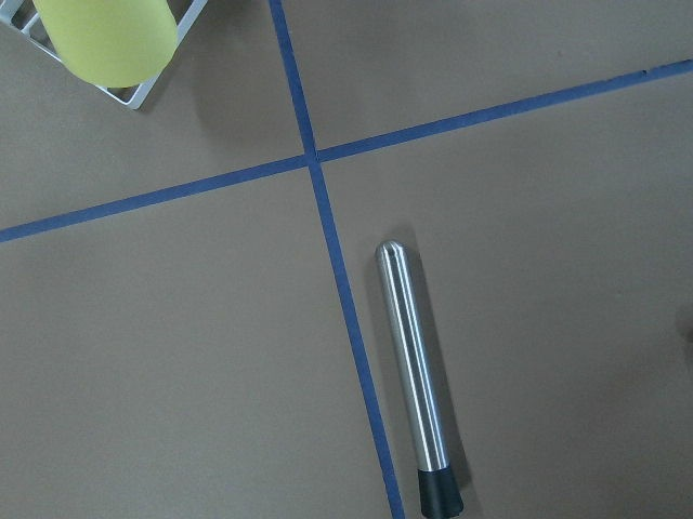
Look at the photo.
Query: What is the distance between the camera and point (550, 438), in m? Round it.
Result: 0.39
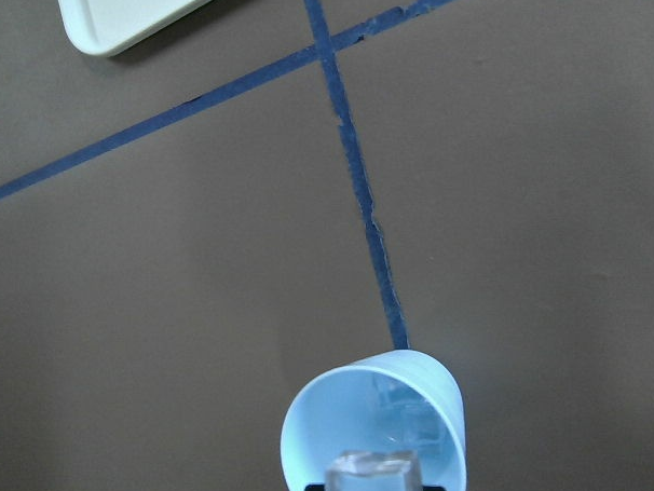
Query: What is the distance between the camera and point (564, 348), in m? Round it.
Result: 0.25
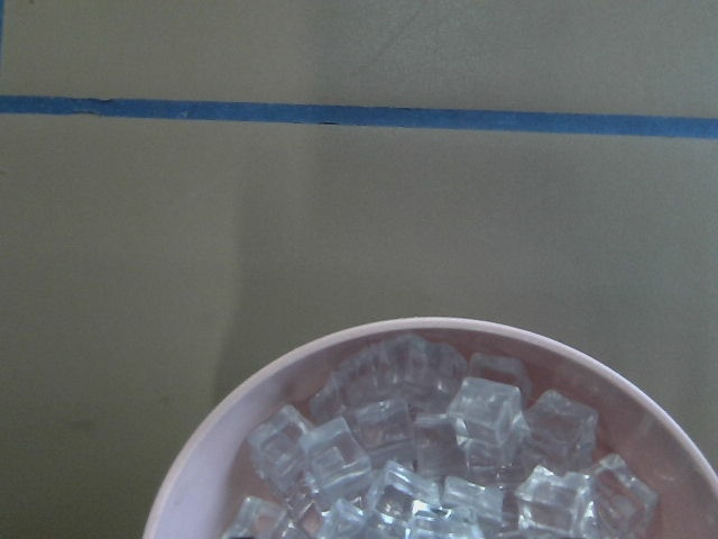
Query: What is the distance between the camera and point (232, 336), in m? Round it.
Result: 0.27
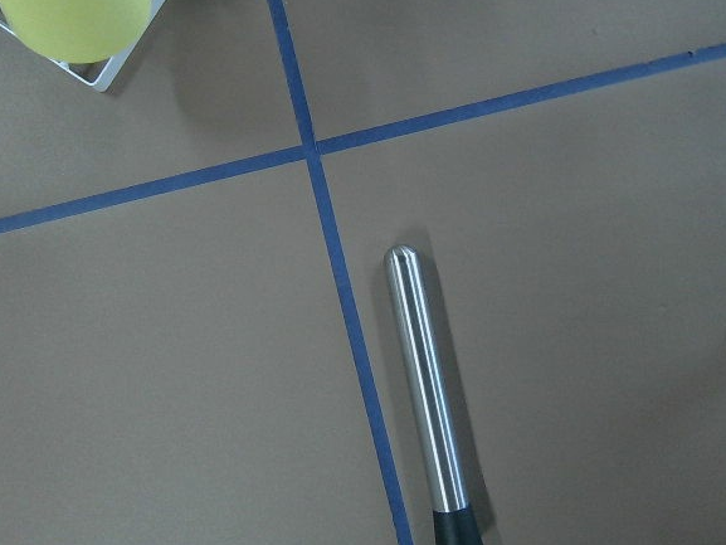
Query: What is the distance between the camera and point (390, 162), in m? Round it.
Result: 0.40
